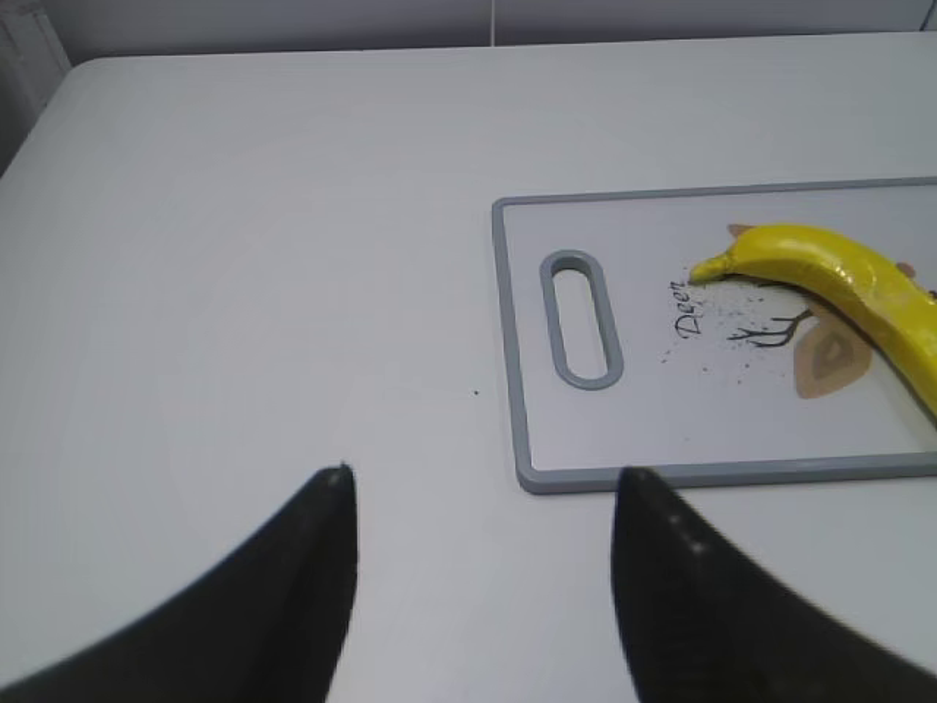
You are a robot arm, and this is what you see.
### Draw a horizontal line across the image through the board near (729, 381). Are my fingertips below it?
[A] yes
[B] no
A

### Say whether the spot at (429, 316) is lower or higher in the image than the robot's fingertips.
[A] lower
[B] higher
B

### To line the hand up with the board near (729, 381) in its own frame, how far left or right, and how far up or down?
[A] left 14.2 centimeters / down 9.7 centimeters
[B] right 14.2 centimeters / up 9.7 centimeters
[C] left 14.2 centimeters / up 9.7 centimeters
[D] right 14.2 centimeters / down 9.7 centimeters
D

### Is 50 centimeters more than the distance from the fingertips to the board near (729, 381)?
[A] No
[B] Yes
B

